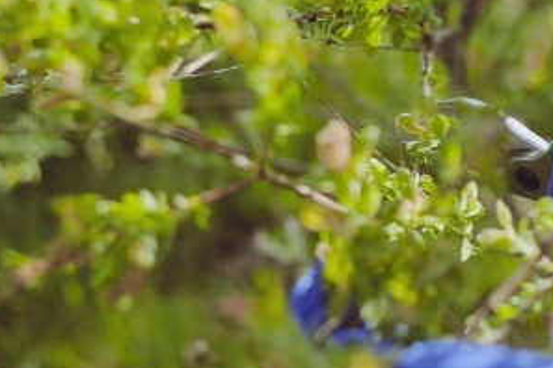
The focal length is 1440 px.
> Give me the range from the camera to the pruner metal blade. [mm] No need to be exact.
767 millimetres.
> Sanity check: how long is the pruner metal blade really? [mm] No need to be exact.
66 millimetres.
